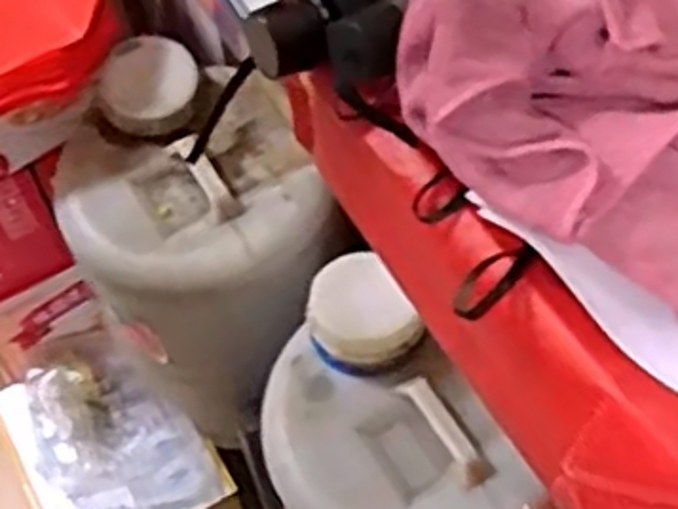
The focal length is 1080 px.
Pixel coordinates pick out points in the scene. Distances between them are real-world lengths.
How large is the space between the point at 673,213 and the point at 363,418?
0.475m

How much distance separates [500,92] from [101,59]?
656mm

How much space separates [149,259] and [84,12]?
23.2 cm

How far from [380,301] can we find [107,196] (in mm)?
301

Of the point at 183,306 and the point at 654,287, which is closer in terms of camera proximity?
the point at 654,287

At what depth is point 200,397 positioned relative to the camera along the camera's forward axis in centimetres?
115.1

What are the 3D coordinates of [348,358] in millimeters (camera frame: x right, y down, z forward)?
(10, 86, 897)

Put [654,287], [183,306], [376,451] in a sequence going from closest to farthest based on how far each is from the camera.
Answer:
[654,287], [376,451], [183,306]

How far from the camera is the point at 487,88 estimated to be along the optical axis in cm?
45.2

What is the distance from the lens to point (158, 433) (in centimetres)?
143.9

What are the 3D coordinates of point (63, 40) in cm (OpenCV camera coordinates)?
(-24.3, -19.1, 99.6)

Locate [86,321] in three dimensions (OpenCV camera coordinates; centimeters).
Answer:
(-33.3, 9.1, 147.8)

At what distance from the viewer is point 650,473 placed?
45.4cm

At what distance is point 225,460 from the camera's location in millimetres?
1310

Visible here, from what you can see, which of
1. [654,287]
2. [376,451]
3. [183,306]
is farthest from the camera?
[183,306]

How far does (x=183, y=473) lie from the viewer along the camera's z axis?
139.4 centimetres

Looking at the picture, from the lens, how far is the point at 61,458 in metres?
1.378

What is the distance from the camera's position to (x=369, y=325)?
34.66 inches

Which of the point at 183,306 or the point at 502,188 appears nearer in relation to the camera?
the point at 502,188

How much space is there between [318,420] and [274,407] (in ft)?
0.125

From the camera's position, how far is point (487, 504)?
0.828 m

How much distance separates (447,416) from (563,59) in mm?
460
